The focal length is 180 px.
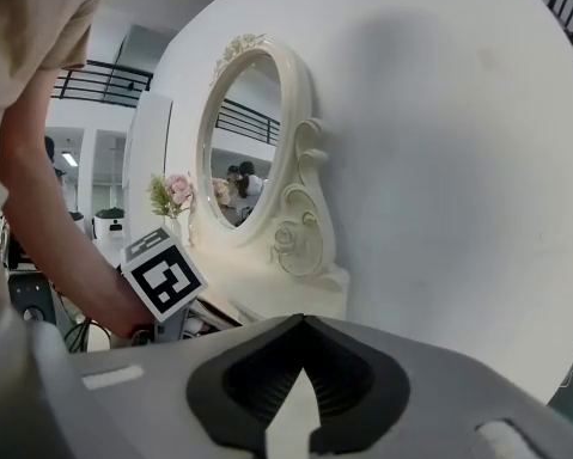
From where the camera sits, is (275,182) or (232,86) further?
(232,86)

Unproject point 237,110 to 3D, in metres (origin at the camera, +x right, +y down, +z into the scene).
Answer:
(-0.173, -0.404, 0.547)

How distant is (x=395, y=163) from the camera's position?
0.254 meters

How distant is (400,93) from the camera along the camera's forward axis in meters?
0.229

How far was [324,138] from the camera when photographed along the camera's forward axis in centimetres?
30.1

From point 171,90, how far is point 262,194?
1.509 meters

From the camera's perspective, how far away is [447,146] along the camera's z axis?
197 mm

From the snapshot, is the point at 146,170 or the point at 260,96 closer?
the point at 260,96

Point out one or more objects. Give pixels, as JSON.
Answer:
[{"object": "oval mirror", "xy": [235, 150]}]

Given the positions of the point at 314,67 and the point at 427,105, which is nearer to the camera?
the point at 427,105

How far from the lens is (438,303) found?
0.220 metres

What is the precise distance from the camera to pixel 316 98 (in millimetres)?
332

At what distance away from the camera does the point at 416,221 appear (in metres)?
0.242

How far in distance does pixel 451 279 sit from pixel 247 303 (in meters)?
0.343

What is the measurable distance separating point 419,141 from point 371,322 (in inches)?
13.02

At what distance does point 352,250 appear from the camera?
1.035 feet

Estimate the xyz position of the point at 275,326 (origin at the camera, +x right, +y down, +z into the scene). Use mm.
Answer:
(-6, 52, 90)

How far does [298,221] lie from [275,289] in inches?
5.58
